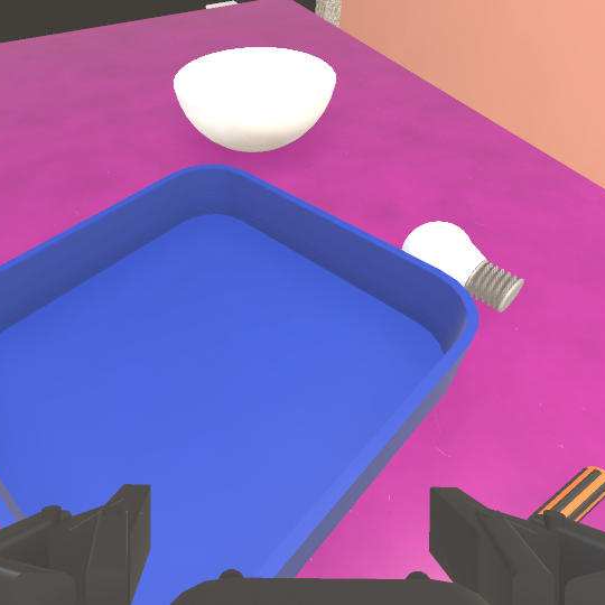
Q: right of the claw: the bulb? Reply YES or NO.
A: YES
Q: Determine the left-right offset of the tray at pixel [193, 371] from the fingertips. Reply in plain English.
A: The TCP must translate sideways to align with the tray, by 42 millimeters left.
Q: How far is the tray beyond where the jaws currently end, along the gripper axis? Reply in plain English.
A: To be level with the tray, the gripper must still advance 161 millimeters.
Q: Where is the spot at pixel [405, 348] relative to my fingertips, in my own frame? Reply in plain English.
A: Your fingertips get to the spot at pixel [405, 348] if you move the hand 93 millimeters right, 32 millimeters up and 167 millimeters forward.
